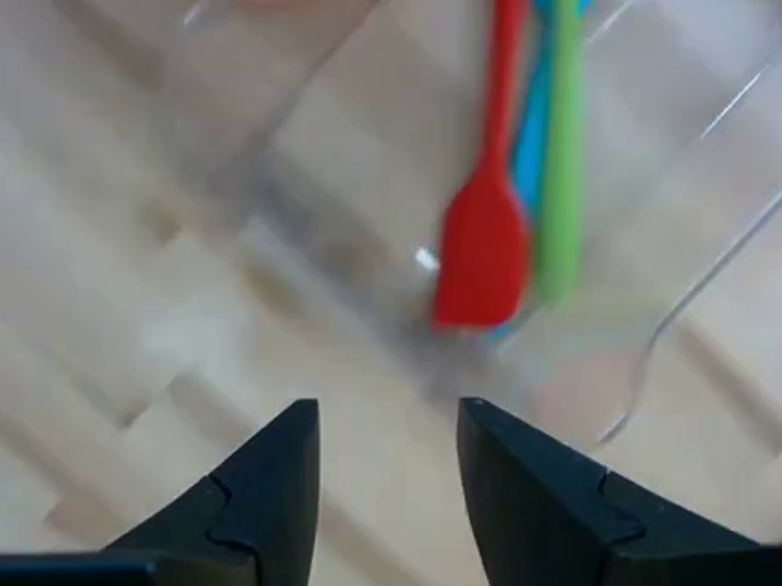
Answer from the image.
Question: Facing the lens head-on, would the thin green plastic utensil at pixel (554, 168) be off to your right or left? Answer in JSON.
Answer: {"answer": "left"}

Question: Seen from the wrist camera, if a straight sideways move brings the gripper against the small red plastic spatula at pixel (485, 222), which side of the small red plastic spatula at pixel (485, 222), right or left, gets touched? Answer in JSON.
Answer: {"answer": "left"}

